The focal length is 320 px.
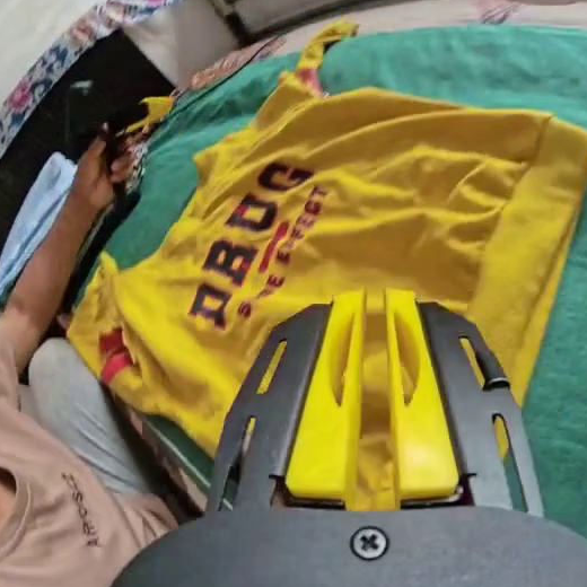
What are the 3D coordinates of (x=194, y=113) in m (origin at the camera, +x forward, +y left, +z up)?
(1.208, 0.445, 0.728)

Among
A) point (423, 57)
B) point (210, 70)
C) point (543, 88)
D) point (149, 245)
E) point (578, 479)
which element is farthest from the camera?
point (210, 70)

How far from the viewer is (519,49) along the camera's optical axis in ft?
1.423

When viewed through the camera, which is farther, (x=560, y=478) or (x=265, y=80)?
(x=265, y=80)

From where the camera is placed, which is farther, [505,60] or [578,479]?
[505,60]

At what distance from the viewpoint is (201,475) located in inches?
18.53

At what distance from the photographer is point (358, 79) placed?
671 mm

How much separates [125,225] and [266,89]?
2.249 ft

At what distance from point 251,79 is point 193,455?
111.6 cm

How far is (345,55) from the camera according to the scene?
0.734m

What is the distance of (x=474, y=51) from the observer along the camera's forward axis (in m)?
0.500

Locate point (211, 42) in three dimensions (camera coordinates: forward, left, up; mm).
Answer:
(1849, 685, 1712)

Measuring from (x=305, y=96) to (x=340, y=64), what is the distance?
0.182 m

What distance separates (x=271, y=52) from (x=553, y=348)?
4.573ft

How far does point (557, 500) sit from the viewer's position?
20.5 centimetres

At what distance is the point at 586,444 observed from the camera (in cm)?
20.8

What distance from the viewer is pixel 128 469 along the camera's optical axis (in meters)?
0.735

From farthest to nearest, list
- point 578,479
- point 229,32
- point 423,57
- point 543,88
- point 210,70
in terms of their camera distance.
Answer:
point 229,32
point 210,70
point 423,57
point 543,88
point 578,479

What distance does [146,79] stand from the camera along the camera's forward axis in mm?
1610

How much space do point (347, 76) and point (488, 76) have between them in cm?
35.8

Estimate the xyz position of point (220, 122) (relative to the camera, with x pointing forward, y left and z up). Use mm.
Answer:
(1056, 285, 595)

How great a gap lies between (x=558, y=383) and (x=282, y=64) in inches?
44.57

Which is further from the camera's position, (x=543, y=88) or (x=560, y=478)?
(x=543, y=88)
